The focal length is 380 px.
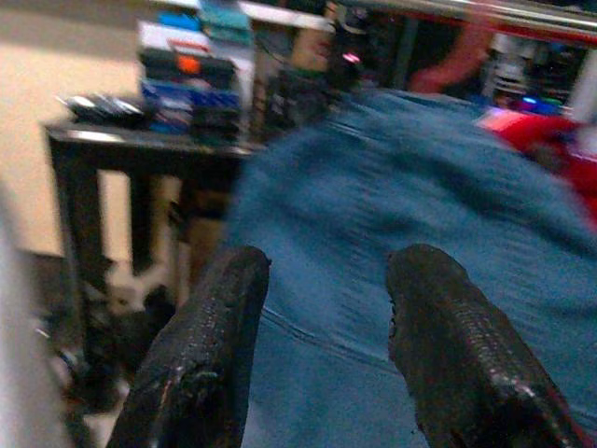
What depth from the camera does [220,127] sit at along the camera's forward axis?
0.877 m

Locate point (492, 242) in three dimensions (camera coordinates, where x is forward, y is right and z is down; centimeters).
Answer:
(24.0, 12.5, 1.3)

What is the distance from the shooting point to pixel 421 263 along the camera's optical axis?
3.36 inches

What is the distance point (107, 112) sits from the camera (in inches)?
31.15

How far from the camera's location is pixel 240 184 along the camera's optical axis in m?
0.418

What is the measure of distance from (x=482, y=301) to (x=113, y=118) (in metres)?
0.867

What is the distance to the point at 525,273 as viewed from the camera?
22.8cm

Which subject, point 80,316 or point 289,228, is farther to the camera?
point 80,316

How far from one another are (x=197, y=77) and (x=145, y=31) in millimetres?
218

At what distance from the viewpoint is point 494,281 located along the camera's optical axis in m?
0.238

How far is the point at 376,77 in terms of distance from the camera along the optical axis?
79.4cm

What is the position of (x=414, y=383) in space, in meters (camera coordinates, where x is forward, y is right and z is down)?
(0.082, 0.026, 0.035)

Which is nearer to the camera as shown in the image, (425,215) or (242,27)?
(425,215)

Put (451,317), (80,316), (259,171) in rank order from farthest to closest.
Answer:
1. (80,316)
2. (259,171)
3. (451,317)

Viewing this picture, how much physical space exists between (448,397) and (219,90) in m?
1.137

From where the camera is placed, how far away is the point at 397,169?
0.887 feet

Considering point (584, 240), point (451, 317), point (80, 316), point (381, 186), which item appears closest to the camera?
point (451, 317)

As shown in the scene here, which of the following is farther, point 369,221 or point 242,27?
point 242,27

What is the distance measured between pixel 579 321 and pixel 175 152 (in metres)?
0.649

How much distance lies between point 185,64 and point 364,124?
0.958 m

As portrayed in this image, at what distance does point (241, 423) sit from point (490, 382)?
0.041m

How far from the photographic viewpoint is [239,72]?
1214mm

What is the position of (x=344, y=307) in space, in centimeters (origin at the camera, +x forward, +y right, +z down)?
(32.3, 4.1, 7.3)
